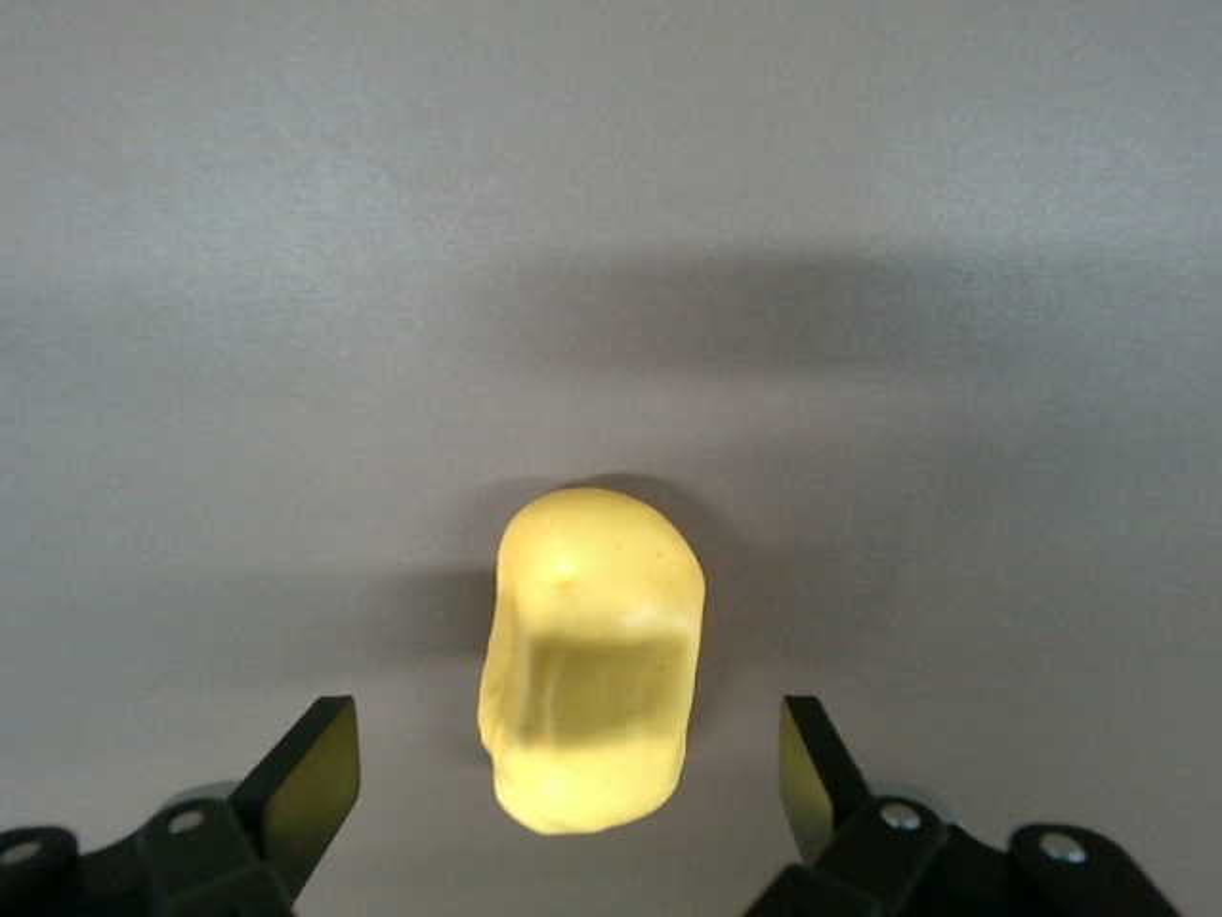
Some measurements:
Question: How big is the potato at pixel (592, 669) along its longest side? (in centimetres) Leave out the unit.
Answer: 8.2

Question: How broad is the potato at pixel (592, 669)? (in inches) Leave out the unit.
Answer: 2.0

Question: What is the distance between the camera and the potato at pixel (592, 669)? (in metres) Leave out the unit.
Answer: 0.166

